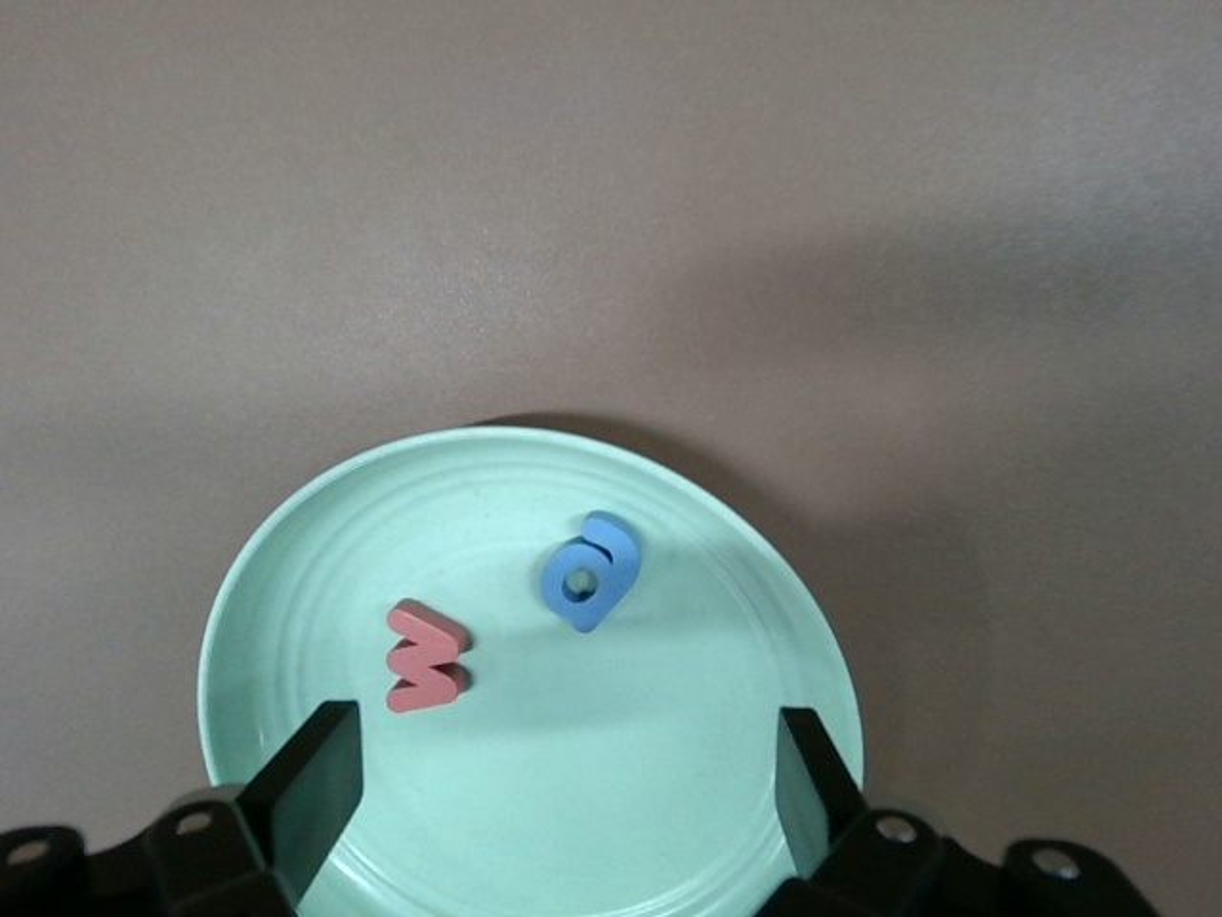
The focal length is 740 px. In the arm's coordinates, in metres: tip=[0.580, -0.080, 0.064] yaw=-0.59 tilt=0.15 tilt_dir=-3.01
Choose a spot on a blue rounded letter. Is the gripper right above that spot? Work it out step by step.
Blue rounded letter: at (590, 570)
Going straight down, the gripper lands at: (608, 627)
Gap right in the picture ≈ -0.004 m
Gap up in the picture ≈ 0.022 m
Picture right, in the arm's axes = (cos(yaw), sin(yaw)) = (cos(-0.59), sin(-0.59)) = (0.831, -0.556)
Picture up, in the arm's axes = (-sin(yaw), cos(yaw)) = (0.556, 0.831)
Move = gap right · picture right + gap up · picture up = -0.004 · (0.831, -0.556) + 0.022 · (0.556, 0.831) = (0.009, 0.021) m
New position = tip + move = (0.580, -0.080) + (0.009, 0.021) = (0.589, -0.059) m
Distance to move = √(0.009² + 0.021²) = 0.023 m
Lined up (within 0.02 m)? 0.023 ≥ 0.02, so no
